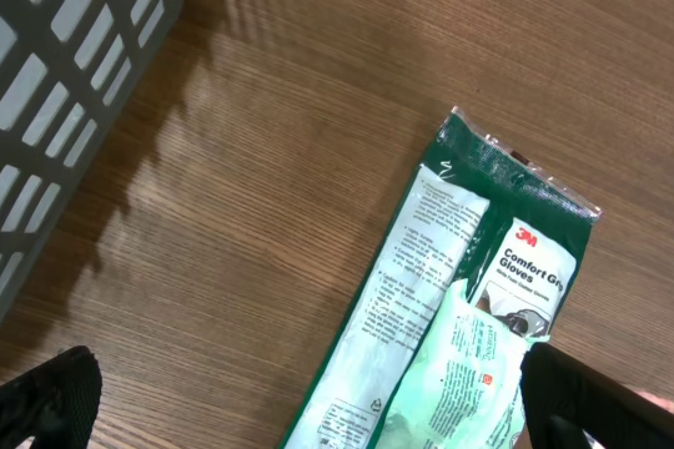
Prompt: If a wipe transition reveals the image starting from the right edge, is the gripper revealed before or after the grid near x=29, y=66?
Response: before

Prompt: Is `depth(the packet near x=489, y=218) - depth(the grid near x=29, y=66)` negative or positive?
Response: positive

Prompt: By the rule that equal-sized things look smaller with distance, which of two equal-sized objects at these positions would seem smallest, the grid near x=29, y=66 or the packet near x=489, y=218?
Response: the packet

Prompt: Always grabbing the leftmost remaining item in view, which of the grid near x=29, y=66 or the packet near x=489, y=218 gets picked second?
Response: the packet

